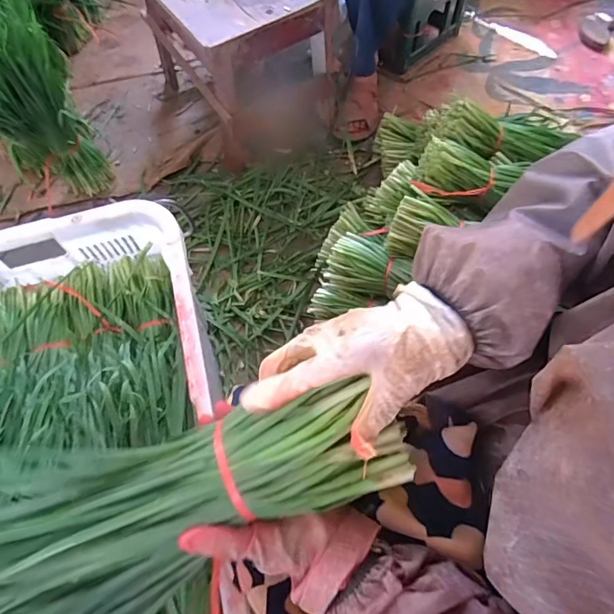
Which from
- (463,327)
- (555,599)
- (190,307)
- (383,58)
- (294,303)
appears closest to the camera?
(555,599)

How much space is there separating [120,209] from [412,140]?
709 mm

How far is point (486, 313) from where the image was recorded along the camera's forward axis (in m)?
0.28

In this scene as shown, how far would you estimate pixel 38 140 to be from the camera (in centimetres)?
97.8

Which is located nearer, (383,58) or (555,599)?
(555,599)

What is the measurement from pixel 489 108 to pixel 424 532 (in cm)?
116.9

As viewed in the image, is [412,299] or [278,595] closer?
[412,299]

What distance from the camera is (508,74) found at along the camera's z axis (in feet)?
3.94

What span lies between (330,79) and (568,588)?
1.05 meters

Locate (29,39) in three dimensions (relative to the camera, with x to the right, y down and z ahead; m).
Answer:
(-0.577, -0.558, 0.852)

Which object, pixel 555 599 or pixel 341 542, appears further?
pixel 341 542

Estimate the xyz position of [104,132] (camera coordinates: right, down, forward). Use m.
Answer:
(-0.628, -0.543, 1.292)

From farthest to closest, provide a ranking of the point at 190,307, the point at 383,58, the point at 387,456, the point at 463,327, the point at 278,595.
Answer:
the point at 383,58, the point at 190,307, the point at 278,595, the point at 387,456, the point at 463,327

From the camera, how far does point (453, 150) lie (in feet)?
2.31

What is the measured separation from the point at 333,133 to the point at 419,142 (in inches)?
10.66

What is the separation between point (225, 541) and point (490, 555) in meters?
0.17

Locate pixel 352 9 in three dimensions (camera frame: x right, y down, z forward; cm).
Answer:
(10.4, -67.8, 94.4)

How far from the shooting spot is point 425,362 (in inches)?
11.36

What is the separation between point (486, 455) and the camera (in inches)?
13.84

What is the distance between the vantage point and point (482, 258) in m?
0.28

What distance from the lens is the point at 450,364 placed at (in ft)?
0.96

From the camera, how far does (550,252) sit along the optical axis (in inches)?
11.04

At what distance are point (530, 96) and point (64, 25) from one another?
1.54m
